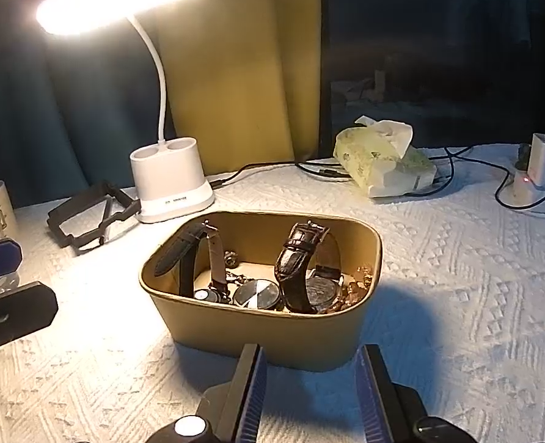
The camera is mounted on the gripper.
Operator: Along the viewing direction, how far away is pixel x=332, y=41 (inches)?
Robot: Roughly 18.8 inches from the viewpoint.
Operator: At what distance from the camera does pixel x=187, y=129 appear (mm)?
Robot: Roughly 523 millimeters.
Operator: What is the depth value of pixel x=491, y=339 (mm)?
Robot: 224 millimeters from the camera.
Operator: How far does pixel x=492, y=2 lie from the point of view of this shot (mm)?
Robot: 458 millimeters or so.
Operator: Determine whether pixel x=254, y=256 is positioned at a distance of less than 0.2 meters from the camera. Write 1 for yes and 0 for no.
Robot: 0
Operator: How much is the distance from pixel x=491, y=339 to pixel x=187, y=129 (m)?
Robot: Straight line: 0.461 meters.
